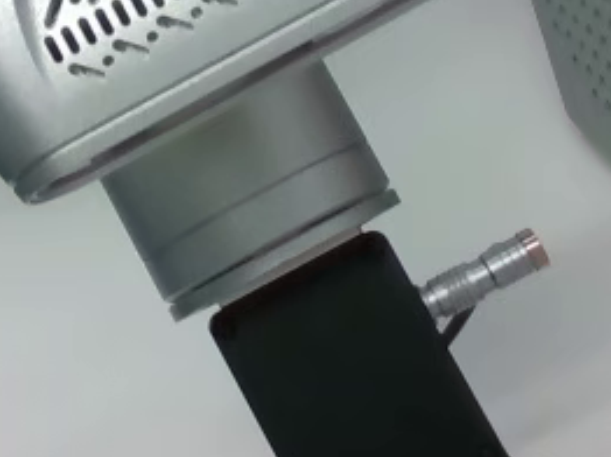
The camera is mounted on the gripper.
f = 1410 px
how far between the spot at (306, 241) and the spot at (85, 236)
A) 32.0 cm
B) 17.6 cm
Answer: A
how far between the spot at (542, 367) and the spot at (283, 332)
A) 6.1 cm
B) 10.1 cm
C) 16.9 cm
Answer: C
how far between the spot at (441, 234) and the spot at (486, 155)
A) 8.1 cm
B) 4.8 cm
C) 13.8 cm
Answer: B
